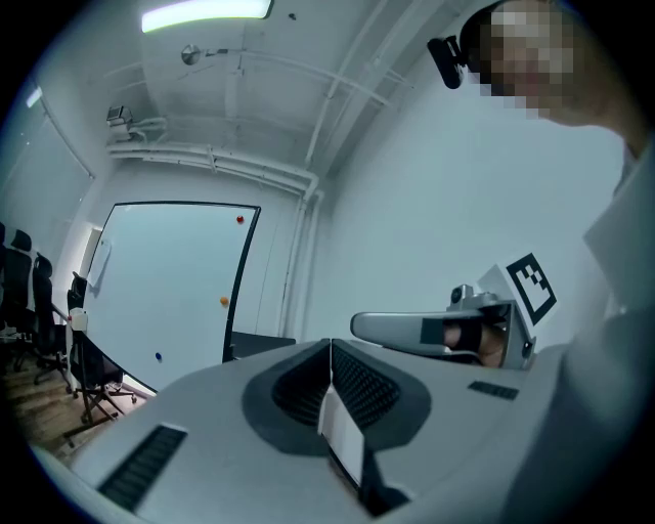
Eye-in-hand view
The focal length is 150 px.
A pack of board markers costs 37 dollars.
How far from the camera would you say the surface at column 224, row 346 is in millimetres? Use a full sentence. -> From the lens, the surface at column 224, row 346 is about 450mm away.
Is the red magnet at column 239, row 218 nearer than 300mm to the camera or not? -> No
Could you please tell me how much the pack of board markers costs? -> The pack of board markers costs 37 dollars.
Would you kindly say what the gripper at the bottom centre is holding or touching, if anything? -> A pale, flat strip is visible by its dark textured jaws, but it may be part of the gripper, so I can't see anything it is clearly holding.
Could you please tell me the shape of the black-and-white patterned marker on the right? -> The patterned marker is square.
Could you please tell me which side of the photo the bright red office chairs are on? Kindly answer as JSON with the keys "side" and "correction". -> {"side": "left", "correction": "The office chairs are black, not bright red."}
